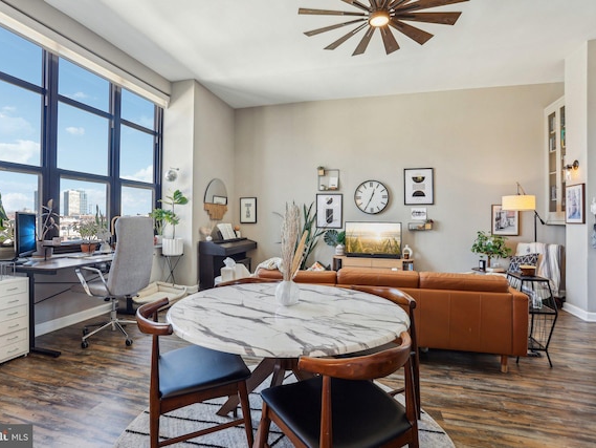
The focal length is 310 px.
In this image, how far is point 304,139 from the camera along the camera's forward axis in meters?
5.68

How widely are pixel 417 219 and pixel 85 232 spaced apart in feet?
15.6

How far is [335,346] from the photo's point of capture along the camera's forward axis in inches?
41.7

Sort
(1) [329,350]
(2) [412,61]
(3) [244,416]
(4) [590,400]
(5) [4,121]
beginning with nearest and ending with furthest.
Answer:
(1) [329,350] < (3) [244,416] < (4) [590,400] < (5) [4,121] < (2) [412,61]

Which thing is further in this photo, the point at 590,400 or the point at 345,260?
the point at 345,260

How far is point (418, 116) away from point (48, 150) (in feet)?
17.0

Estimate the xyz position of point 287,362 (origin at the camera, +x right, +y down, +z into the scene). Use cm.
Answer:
(-5, 67, 149)

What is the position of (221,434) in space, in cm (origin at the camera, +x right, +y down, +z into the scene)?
(-42, 115, 167)

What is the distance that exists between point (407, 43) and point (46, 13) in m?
3.85

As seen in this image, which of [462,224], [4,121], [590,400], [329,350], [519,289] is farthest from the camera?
[462,224]

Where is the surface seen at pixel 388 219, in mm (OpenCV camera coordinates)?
(1555, -72, 5304)

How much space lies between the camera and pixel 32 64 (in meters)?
3.05

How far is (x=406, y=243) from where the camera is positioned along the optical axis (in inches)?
203

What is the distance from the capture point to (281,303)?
156cm

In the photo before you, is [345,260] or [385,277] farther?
[345,260]

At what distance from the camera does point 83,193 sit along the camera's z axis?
3.61 meters

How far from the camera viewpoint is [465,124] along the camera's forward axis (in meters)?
5.01

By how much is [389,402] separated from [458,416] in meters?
1.03

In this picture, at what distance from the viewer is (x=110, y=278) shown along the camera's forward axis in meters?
2.88

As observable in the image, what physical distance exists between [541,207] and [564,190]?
440mm

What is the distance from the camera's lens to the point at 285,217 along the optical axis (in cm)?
146

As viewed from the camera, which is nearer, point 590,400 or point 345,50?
point 590,400

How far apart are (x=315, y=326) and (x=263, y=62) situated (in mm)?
3964
